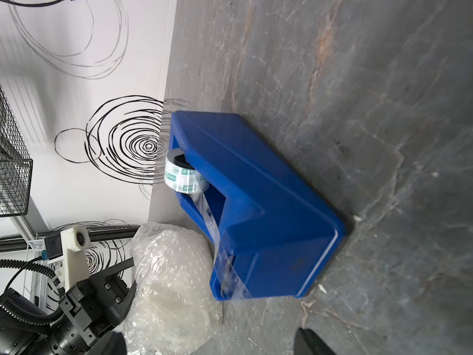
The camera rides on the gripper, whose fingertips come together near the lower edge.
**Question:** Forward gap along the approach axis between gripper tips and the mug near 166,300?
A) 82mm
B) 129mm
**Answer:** B) 129mm

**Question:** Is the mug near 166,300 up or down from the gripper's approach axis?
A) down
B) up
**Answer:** A) down

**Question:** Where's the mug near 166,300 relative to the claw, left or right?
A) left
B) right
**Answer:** A) left

